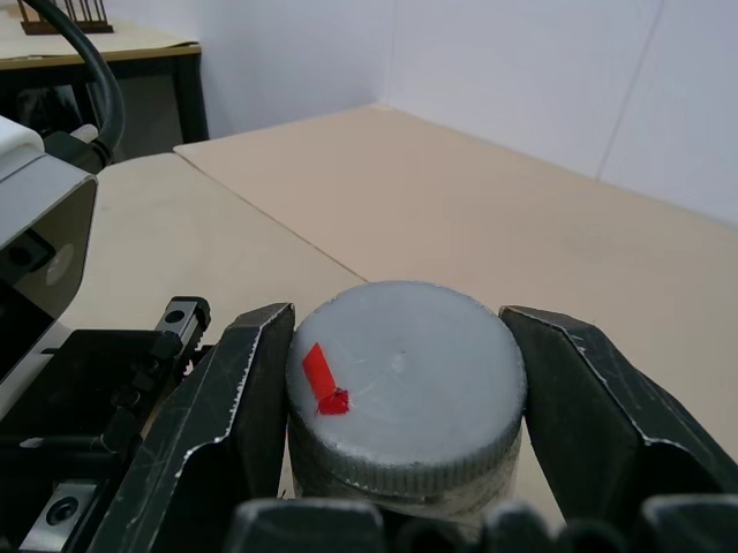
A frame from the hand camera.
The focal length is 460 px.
[request] Is the grey lid located at (404, 363) out past 0.13 metres from the camera?
[reply] no
[request] Is the spot at (522, 163) out past 1.5 metres from the camera?
[reply] no
[request] Is the spot at (424, 310) out past 0.2 metres from the camera?
[reply] no
[request] Is the spot at (579, 404) out past 0.1 metres from the camera?
[reply] no
[request] Is the spot at (121, 457) out past 0.05 metres from the camera?
[reply] yes
[request] Is the spot at (609, 396) out past 0.03 metres from the camera?
[reply] yes
